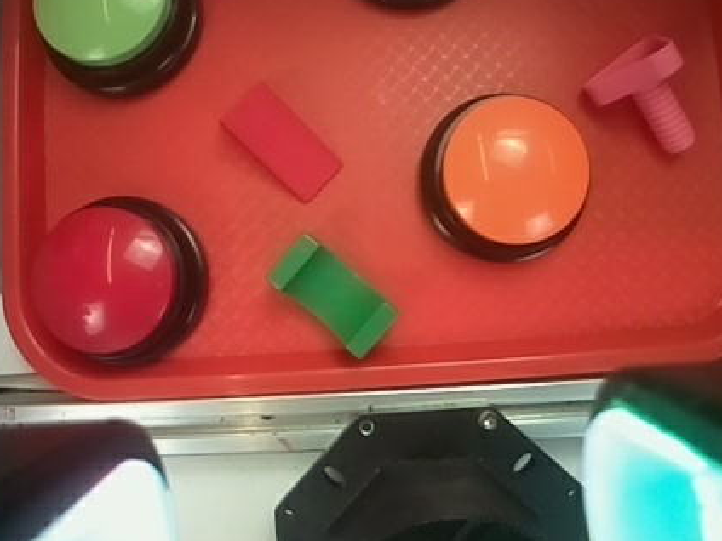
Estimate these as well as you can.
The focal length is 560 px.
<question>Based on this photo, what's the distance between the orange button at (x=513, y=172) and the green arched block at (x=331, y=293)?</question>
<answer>Taking depth into account, the orange button at (x=513, y=172) and the green arched block at (x=331, y=293) are 4.3 in apart.</answer>
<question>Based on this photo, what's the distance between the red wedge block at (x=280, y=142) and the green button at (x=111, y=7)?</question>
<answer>Taking depth into account, the red wedge block at (x=280, y=142) and the green button at (x=111, y=7) are 4.2 in apart.</answer>
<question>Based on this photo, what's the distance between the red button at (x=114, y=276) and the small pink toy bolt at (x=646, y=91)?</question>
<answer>Taking depth into account, the red button at (x=114, y=276) and the small pink toy bolt at (x=646, y=91) are 10.9 in apart.</answer>
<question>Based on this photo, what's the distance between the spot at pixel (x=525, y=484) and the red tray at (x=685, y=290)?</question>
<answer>Taking depth into account, the spot at pixel (x=525, y=484) and the red tray at (x=685, y=290) are 5.4 in apart.</answer>
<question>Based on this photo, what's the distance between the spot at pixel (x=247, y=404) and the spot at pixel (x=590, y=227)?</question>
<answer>Taking depth into account, the spot at pixel (x=247, y=404) and the spot at pixel (x=590, y=227) are 8.1 in apart.</answer>
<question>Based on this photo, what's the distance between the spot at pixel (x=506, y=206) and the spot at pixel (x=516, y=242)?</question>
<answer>Taking depth into account, the spot at pixel (x=506, y=206) and the spot at pixel (x=516, y=242) are 0.7 in apart.</answer>
